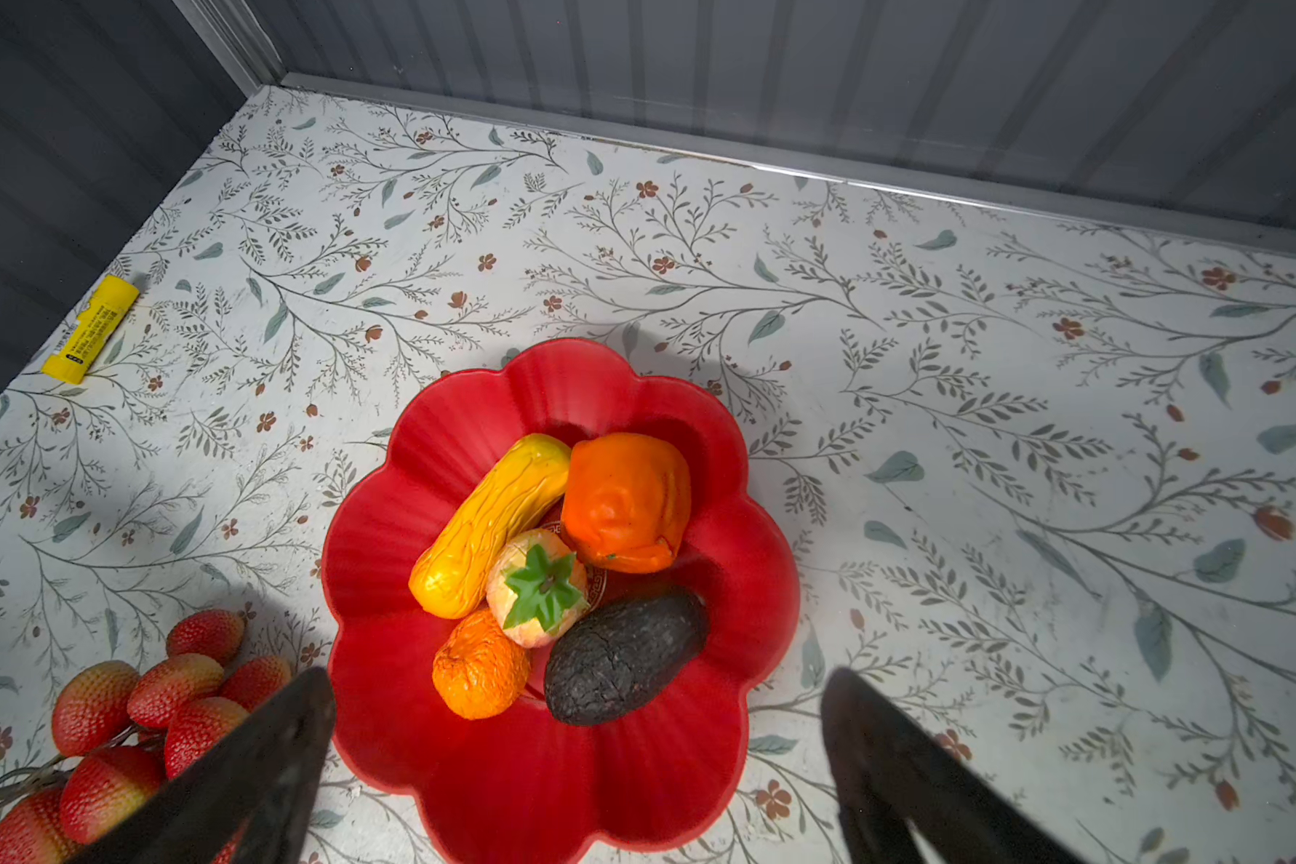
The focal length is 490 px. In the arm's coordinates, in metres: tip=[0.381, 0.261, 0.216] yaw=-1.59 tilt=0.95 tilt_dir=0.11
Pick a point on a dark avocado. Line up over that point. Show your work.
Dark avocado: at (625, 655)
Going straight down, the gripper lands at: (630, 686)
Offset right in the picture ≈ -0.001 m
Offset up in the picture ≈ 0.012 m
Picture right, in the arm's axes = (cos(yaw), sin(yaw)) = (cos(-1.59), sin(-1.59)) = (-0.019, -1.000)
Picture up, in the arm's axes = (-sin(yaw), cos(yaw)) = (1.000, -0.019)
Move = offset right × picture right + offset up × picture up = -0.001 × (-0.019, -1.000) + 0.012 × (1.000, -0.019) = (0.012, 0.001) m
Target = tip + move = (0.381, 0.261) + (0.012, 0.001) = (0.393, 0.262) m
Length of the move = √(0.012² + 0.001²) = 0.012 m
Lined up before moving (within 0.02 m)? 0.012 < 0.02, so yes
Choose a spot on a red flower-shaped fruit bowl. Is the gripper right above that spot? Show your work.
Red flower-shaped fruit bowl: at (587, 785)
Going straight down, the gripper lands at: (630, 686)
Offset right in the picture ≈ -0.023 m
Offset up in the picture ≈ -0.039 m
Picture right, in the arm's axes = (cos(yaw), sin(yaw)) = (cos(-1.59), sin(-1.59)) = (-0.019, -1.000)
Picture up, in the arm's axes = (-sin(yaw), cos(yaw)) = (1.000, -0.019)
Move = offset right × picture right + offset up × picture up = -0.023 × (-0.019, -1.000) + (-0.039) × (1.000, -0.019) = (-0.039, 0.024) m
Target = tip + move = (0.381, 0.261) + (-0.039, 0.024) = (0.342, 0.285) m
Length of the move = √((-0.039)² + 0.024²) = 0.046 m
Lined up (within 0.02 m)? 0.046 ≥ 0.02, so no
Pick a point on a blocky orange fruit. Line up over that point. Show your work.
Blocky orange fruit: at (625, 501)
Going straight down, the gripper lands at: (630, 686)
Offset right in the picture ≈ 0.004 m
Offset up in the picture ≈ 0.076 m
Picture right, in the arm's axes = (cos(yaw), sin(yaw)) = (cos(-1.59), sin(-1.59)) = (-0.019, -1.000)
Picture up, in the arm's axes = (-sin(yaw), cos(yaw)) = (1.000, -0.019)
Move = offset right × picture right + offset up × picture up = 0.004 × (-0.019, -1.000) + 0.076 × (1.000, -0.019) = (0.076, -0.005) m
Target = tip + move = (0.381, 0.261) + (0.076, -0.005) = (0.457, 0.256) m
Length of the move = √(0.076² + (-0.005)²) = 0.076 m
Lined up before moving (within 0.02 m)? 0.076 ≥ 0.02, so no
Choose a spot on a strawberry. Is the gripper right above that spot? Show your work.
Strawberry: at (537, 588)
Going straight down, the gripper lands at: (630, 686)
Offset right in the picture ≈ -0.040 m
Offset up in the picture ≈ 0.039 m
Picture right, in the arm's axes = (cos(yaw), sin(yaw)) = (cos(-1.59), sin(-1.59)) = (-0.019, -1.000)
Picture up, in the arm's axes = (-sin(yaw), cos(yaw)) = (1.000, -0.019)
Move = offset right × picture right + offset up × picture up = -0.040 × (-0.019, -1.000) + 0.039 × (1.000, -0.019) = (0.040, 0.039) m
Target = tip + move = (0.381, 0.261) + (0.040, 0.039) = (0.421, 0.300) m
Length of the move = √(0.040² + 0.039²) = 0.056 m
Lined up (within 0.02 m)? 0.056 ≥ 0.02, so no
